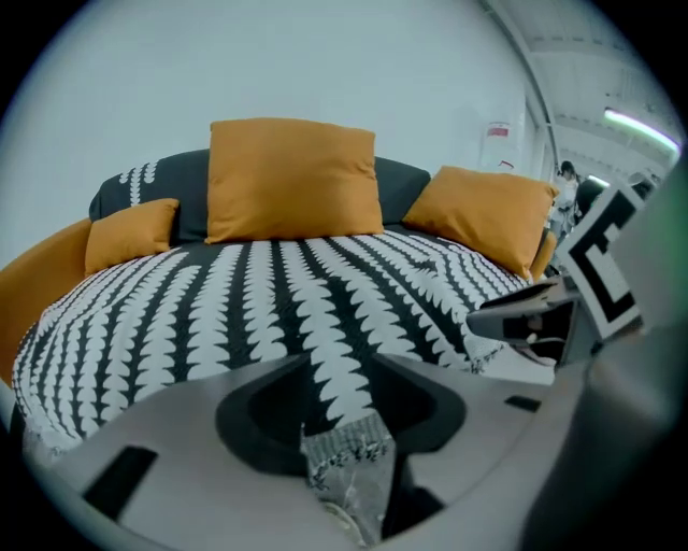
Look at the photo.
Operator: Of the surface at (334, 269) and the orange cushions at (291, 178), which is a longer way from the camera?
Robot: The orange cushions at (291, 178) is more distant.
Operator: Measure the straight-line distance from the surface at (393, 304) to the orange cushions at (291, 178). Report lengths in millimetres.
Robot: Close to 371 millimetres.
Operator: What is the distance between the surface at (334, 269) and the surface at (468, 215), measured point to point, in millimetres?
Robot: Looks like 474 millimetres.
Operator: Determine whether the surface at (310, 267) or the surface at (468, 215) is closer to the camera.
Robot: The surface at (310, 267) sits closer.
Operator: which is nearer, the surface at (393, 304) or the surface at (350, 262)
Robot: The surface at (393, 304) is closer.
Operator: depth from camera for the surface at (478, 297)
Report lengths in millimetres.
Robot: Roughly 193 millimetres.
Operator: Find the distance between the surface at (478, 297) and the surface at (399, 297). Report lengths in millimetres.
Robot: approx 131 millimetres
